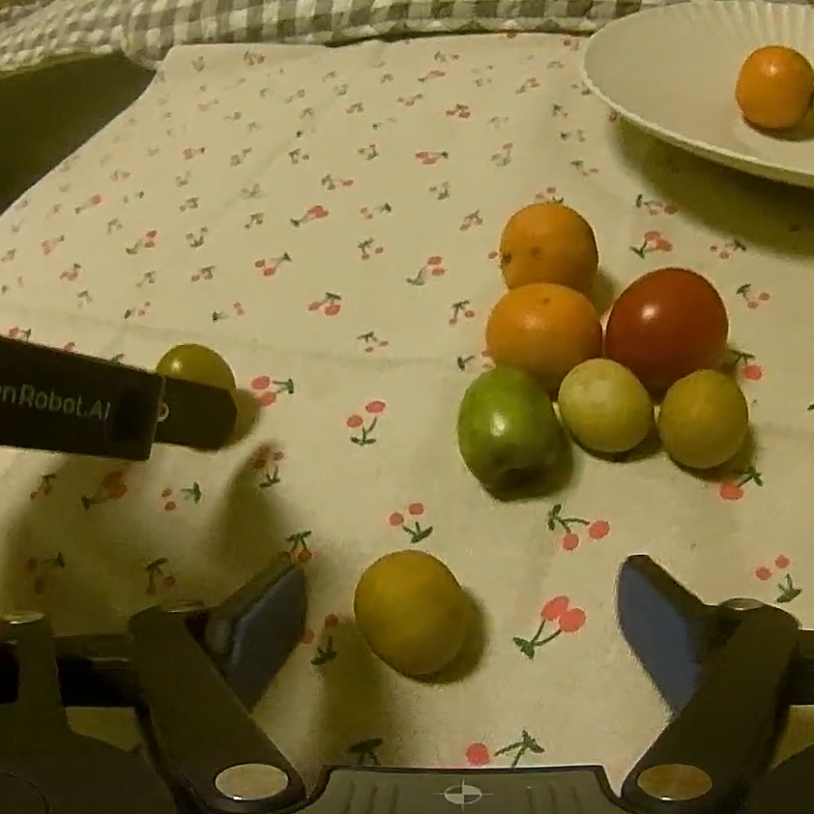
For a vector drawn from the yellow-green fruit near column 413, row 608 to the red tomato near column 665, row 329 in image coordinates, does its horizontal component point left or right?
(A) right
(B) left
(A)
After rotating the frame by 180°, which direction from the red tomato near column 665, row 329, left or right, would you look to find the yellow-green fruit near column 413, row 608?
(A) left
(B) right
(B)
